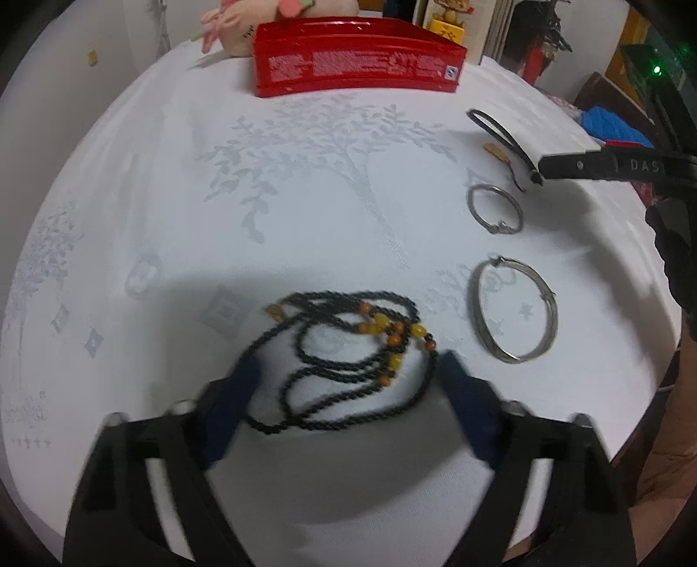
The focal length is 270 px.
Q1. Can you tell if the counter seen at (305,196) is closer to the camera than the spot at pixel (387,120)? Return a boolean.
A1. True

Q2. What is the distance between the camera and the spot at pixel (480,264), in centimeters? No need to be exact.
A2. Approx. 14 centimeters

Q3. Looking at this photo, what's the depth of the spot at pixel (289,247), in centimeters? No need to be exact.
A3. Approx. 14 centimeters

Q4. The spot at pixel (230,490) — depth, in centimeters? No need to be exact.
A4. Approx. 9 centimeters

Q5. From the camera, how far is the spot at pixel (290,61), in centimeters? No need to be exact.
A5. Approx. 19 centimeters

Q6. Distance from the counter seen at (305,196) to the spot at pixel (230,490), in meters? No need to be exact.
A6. Approx. 0.16 meters

